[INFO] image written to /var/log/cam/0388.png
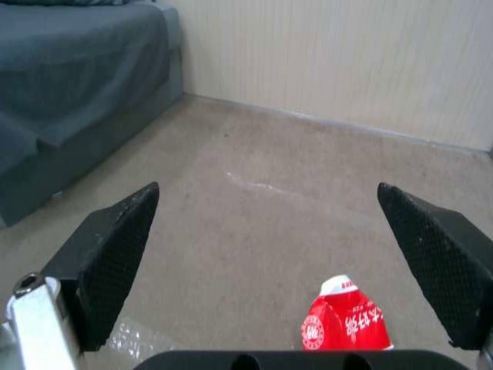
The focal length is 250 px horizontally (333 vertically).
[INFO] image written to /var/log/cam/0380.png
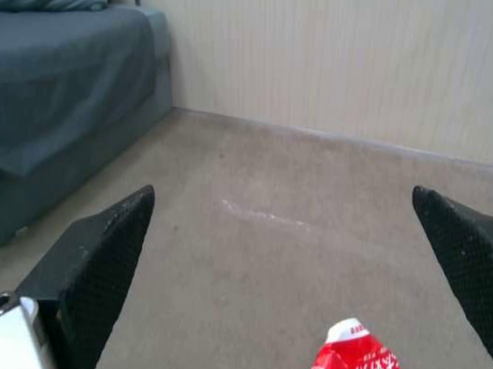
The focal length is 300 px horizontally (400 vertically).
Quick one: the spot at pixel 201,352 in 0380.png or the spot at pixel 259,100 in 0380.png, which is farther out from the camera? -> The spot at pixel 259,100 in 0380.png.
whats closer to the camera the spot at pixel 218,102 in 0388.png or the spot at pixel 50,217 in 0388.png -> The spot at pixel 50,217 in 0388.png.
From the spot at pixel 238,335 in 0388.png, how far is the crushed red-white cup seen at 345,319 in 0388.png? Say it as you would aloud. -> Seven inches.
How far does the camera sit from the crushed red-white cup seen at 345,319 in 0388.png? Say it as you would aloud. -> Seventeen inches.
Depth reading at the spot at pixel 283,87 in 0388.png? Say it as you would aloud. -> Forty-one inches.
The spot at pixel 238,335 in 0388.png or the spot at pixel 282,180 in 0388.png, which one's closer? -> The spot at pixel 238,335 in 0388.png.
